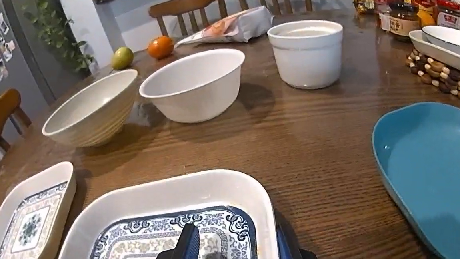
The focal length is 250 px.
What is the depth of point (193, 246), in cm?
10.5
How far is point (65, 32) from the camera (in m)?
1.07
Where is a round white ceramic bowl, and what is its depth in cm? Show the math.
Location: (189, 101)
Opposite edges: (152, 103), (240, 74)
Apparent span = sqrt((240 - 152)**2 + (103 - 74)**2) = 93 px
True span ~ 8.4 cm
Distance from the camera = focal length * true span / apparent span = 250 * 8.4 / 93 = 22.6 cm
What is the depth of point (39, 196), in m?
0.22
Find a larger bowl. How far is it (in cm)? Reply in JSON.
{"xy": [444, 161], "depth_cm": 13.0}
